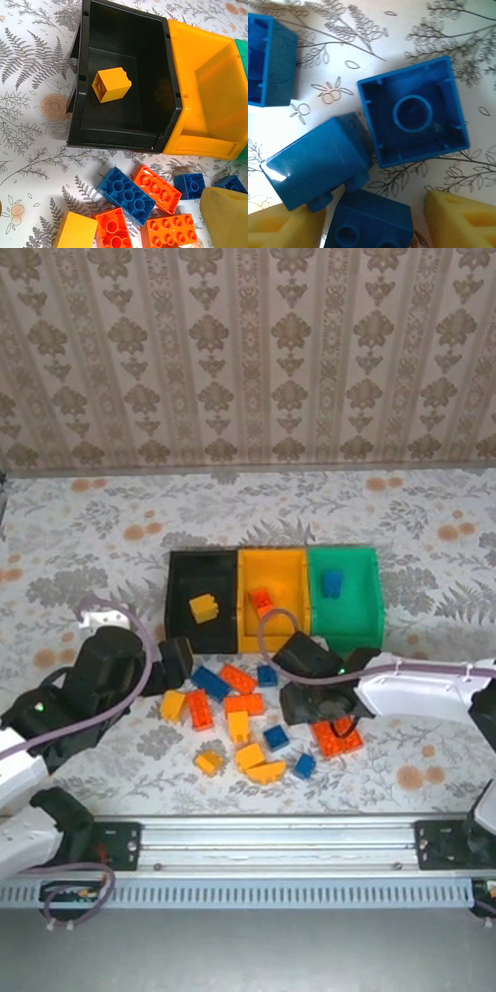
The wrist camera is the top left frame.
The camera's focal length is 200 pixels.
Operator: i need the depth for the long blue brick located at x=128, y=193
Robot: 9.2 inches
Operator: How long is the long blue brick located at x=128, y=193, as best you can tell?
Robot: 2.6 inches
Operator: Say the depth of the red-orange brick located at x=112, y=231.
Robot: 8.3 inches
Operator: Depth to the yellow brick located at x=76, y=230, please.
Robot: 7.5 inches
